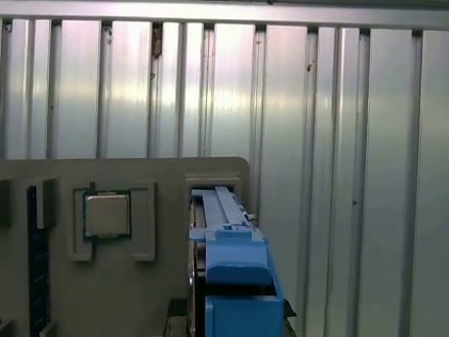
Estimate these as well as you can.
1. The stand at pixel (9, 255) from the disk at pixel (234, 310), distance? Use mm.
roughly 265mm
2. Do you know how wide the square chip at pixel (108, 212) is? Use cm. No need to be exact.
About 3cm, judging by the image.
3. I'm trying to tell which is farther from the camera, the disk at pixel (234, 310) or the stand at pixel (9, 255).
Farther: the stand
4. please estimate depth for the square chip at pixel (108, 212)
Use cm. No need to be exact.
That's 31cm.
